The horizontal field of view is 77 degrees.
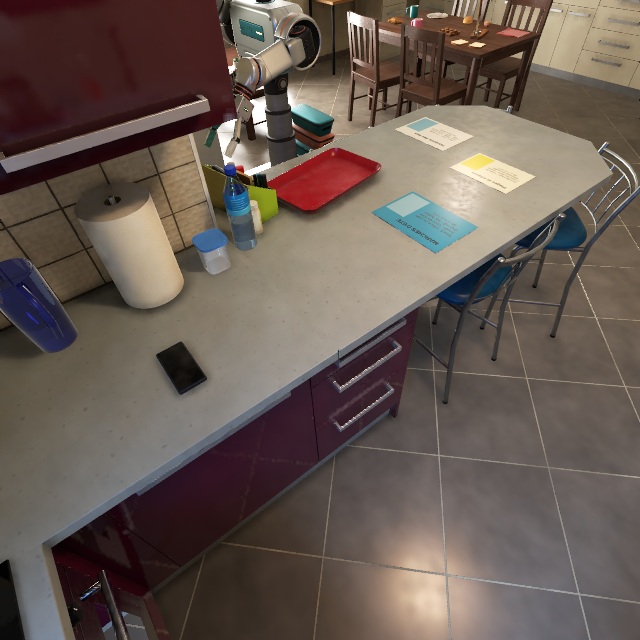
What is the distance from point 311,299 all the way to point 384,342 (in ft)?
1.037

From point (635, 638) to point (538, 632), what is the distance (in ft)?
1.020

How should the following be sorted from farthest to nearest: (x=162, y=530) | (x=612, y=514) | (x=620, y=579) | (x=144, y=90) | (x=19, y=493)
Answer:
(x=612, y=514) → (x=620, y=579) → (x=162, y=530) → (x=19, y=493) → (x=144, y=90)

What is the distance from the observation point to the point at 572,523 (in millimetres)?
1578

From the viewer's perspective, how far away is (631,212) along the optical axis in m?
2.914

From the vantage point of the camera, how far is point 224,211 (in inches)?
59.96

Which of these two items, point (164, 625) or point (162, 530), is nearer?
point (162, 530)

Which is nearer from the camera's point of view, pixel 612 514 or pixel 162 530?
pixel 162 530

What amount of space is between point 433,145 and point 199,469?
1.613 meters

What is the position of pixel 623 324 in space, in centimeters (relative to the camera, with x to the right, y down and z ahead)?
(167.4, 2.5, 222.9)

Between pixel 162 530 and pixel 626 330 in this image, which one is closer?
pixel 162 530

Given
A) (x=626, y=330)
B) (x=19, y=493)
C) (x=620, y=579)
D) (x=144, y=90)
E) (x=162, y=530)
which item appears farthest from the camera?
(x=626, y=330)

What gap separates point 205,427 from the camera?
3.056ft

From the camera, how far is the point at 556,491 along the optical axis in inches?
65.34

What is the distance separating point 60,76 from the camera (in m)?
0.659

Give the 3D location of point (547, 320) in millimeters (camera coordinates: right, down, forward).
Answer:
(1279, 3, 2271)

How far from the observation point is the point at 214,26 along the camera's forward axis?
0.753 meters

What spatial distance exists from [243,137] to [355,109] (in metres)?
1.280

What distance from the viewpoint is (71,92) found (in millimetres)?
680

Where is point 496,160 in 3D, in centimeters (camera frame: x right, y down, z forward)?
(73.9, -66.7, 169.1)

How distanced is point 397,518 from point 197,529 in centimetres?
78.0

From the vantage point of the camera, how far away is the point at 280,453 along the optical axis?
135.5 cm

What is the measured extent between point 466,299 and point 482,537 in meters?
0.920
